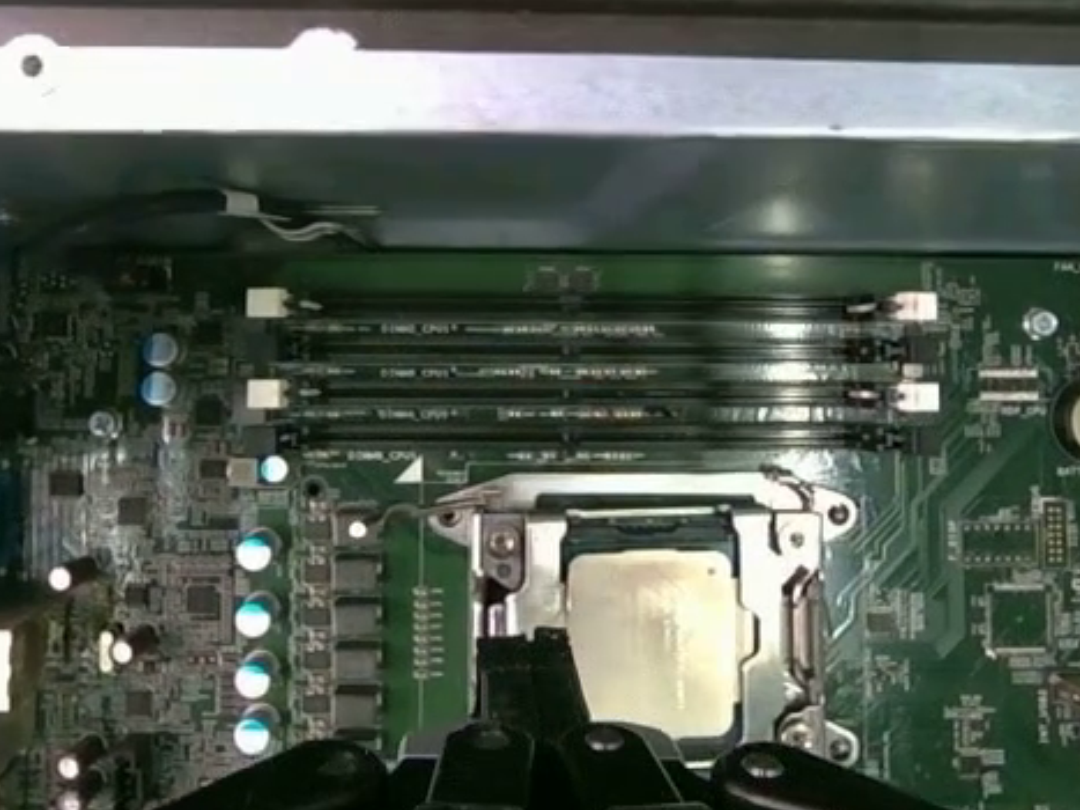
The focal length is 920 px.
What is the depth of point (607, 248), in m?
0.214
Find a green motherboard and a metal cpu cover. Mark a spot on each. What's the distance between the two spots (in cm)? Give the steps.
Green motherboard: pixel (248, 433), depth: about 20.2 cm
Metal cpu cover: pixel (678, 582), depth: about 21.1 cm
Gap in the image plane: about 10.3 cm
Depth gap = 21.1 - 20.2 = 0.9 cm
Distance = sqrt(gap in the image plane^2 + depth gap^2) = sqrt(10.3^2 + 0.9^2) = 10.3 cm
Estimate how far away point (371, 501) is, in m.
0.218
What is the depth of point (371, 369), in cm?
21.8
